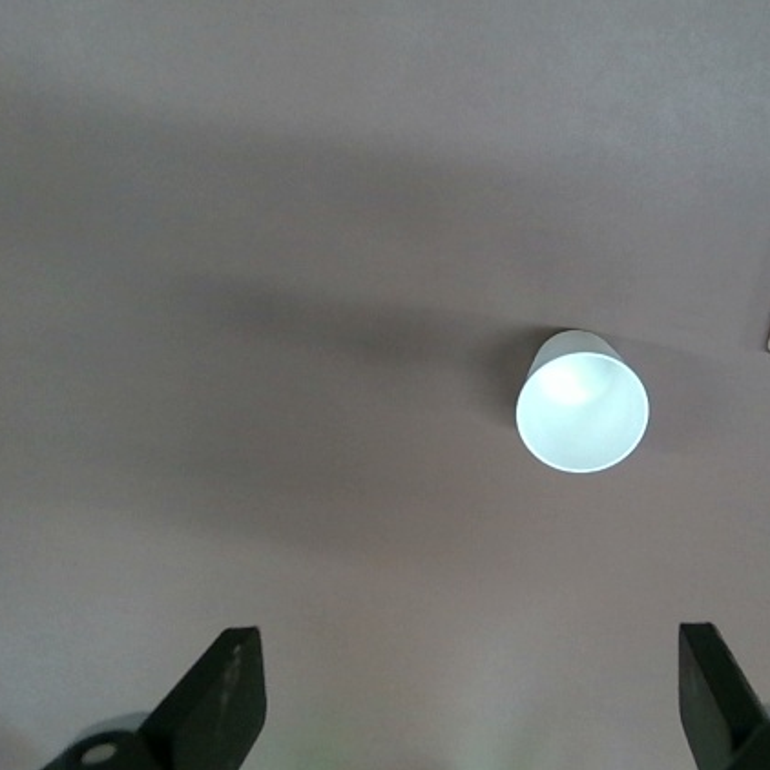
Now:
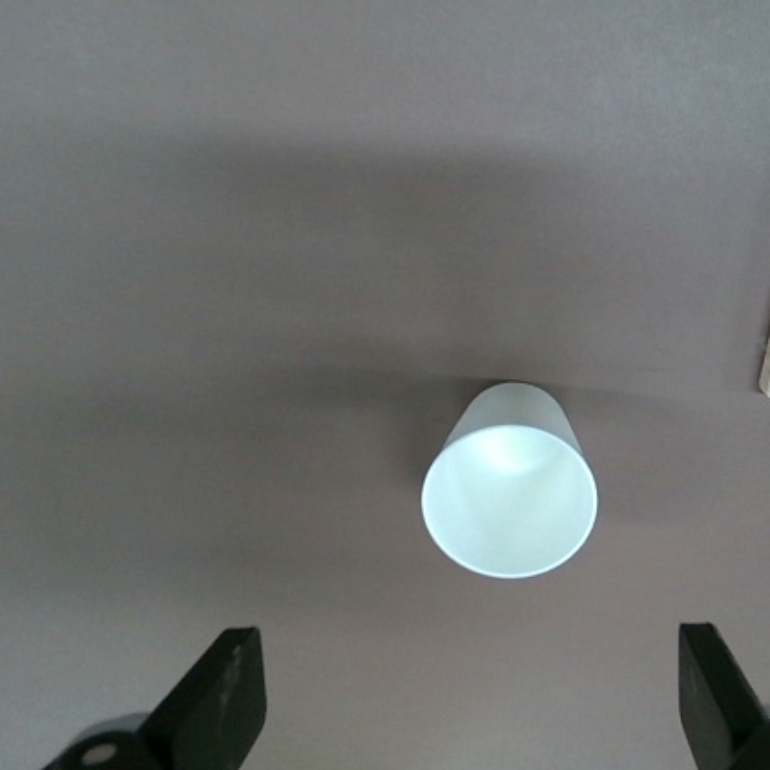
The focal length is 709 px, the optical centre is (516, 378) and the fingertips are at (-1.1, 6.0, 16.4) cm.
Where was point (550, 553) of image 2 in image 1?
[605, 455]
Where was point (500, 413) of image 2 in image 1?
[577, 345]
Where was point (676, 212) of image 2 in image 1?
[716, 206]
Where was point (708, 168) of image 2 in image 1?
[744, 174]
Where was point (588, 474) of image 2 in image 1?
[644, 393]
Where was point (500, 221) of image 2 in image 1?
[579, 204]
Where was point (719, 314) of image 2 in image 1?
[742, 287]
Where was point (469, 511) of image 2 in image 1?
[541, 423]
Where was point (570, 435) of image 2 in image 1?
[628, 367]
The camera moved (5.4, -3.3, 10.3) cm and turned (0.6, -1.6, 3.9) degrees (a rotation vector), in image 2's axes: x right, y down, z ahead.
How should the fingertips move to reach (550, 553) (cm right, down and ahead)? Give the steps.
In image 1: (605, 455)
Lens distortion: small
With the camera's turn undone = (605, 455) rotated by (-0.6, 1.6, -3.9) degrees = (631, 456)
Parallax in y = 456 - 553 = -97 px
Pixels from centre = 456 - 378 = 78 px
Depth = (focal length · move down - pixels from centre · move ahead) / parallax = (709 · (-3.3) - 78 · 10.3) / (-97) = (-2339.7 - 803.4) / (-97) = -3143.1 / (-97) = 32.4 cm
Right of the camera = (x - centre x) · depth / focal length = (550 - 516) · 32.4 / 709 = 1.6 cm
Down from the camera = (y - centre y) · depth / focal length = (553 - 378) · 32.4 / 709 = 8.0 cm
From the fingertips = (right, down, depth) - fingertips = (1.6, 8.0, 32.4) - (-1.1, 6.0, 16.4) = (2.7, 2.0, 16.0) cm
Is that point where the fingertips would close? no
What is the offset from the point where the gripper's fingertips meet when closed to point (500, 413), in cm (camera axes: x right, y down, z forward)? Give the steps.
In image 1: (577, 345)
Lens distortion: small
With the camera's turn undone = (577, 345) rotated by (-0.6, 1.6, -3.9) degrees = (595, 348)
Parallax in x = 595 - 500 = 95 px
Pixels from centre = 595 - 516 = 79 px
Depth = (focal length · move right - pixels from centre · move ahead) / parallax = (709 · 5.4 - 79 · 10.3) / 95 = (3828.6 - 813.7) / 95 = 3014.9 / 95 = 31.7 cm
Right of the camera = (x - centre x) · depth / focal length = (500 - 516) · 31.7 / 709 = -0.7 cm
Down from the camera = (y - centre y) · depth / focal length = (413 - 378) · 31.7 / 709 = 1.6 cm
From the fingertips = (right, down, depth) - fingertips = (-0.7, 1.6, 31.7) - (-1.1, 6.0, 16.4) = (0.4, -4.4, 15.3) cm
Is that point where the fingertips would close? no
